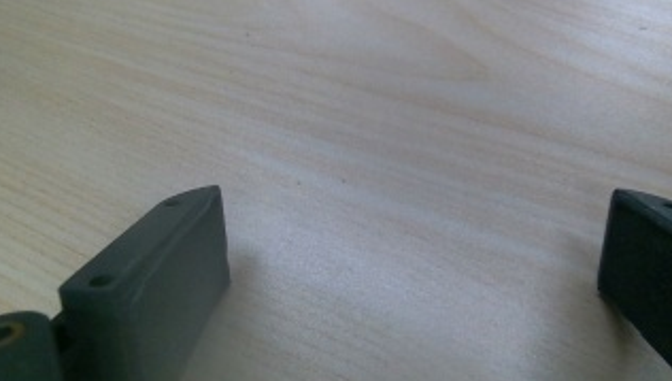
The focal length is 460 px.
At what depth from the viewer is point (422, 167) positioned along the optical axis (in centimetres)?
11.5

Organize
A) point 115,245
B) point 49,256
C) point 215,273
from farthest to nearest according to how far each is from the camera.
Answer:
1. point 49,256
2. point 215,273
3. point 115,245

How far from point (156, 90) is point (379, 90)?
2.44 inches

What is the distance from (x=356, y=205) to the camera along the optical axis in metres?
0.112

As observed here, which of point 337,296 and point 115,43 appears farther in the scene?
point 115,43

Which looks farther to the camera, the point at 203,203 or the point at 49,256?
the point at 49,256

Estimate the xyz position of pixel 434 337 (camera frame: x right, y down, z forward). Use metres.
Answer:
(0.021, 0.031, 0.096)

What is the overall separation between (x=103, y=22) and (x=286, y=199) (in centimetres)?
8.6

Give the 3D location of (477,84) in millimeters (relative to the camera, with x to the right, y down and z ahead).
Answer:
(40, -30, 126)

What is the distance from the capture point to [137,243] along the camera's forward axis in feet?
0.225

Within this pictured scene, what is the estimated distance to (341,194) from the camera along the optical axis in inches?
4.45

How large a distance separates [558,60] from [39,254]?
0.469 feet

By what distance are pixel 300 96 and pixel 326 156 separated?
0.021 meters

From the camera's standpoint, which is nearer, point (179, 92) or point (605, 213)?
point (605, 213)

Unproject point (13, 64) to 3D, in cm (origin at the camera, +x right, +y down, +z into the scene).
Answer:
(-9.2, -3.6, 14.0)

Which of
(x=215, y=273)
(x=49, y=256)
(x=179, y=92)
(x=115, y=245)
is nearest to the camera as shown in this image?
(x=115, y=245)

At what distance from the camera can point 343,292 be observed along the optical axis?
10.2cm

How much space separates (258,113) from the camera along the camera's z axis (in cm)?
12.6

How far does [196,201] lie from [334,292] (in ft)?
0.123

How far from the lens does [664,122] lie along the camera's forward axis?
116 millimetres

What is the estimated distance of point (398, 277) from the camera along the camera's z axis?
103 millimetres

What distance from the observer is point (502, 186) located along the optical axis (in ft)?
0.365

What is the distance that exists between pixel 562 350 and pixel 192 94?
0.112 m
